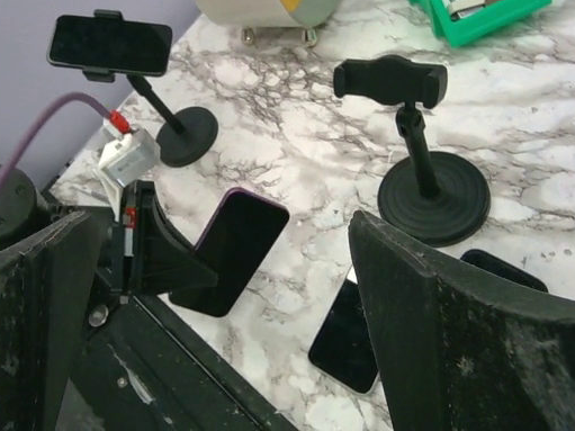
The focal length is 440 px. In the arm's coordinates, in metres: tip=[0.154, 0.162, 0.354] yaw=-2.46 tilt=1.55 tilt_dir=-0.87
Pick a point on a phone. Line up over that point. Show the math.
Phone: pixel (246, 225)
Spot straight below the gripper: (401, 400)
Error right in the image ≈ -0.093 m
Error up in the image ≈ 0.142 m
Image right, in the arm's axes = (cos(yaw), sin(yaw)) = (cos(-2.46), sin(-2.46)) = (-0.777, -0.630)
Image up, in the arm's axes = (-sin(yaw), cos(yaw)) = (0.630, -0.777)
Move = error right × image right + error up × image up = -0.093 × (-0.777, -0.630) + 0.142 × (0.630, -0.777) = (0.162, -0.052) m
New position = tip + move = (0.154, 0.162) + (0.162, -0.052) = (0.316, 0.110) m
Length of the move = √(0.162² + (-0.052)²) = 0.170 m
Lined up before moving (within 0.02 m)? 0.170 ≥ 0.02, so no
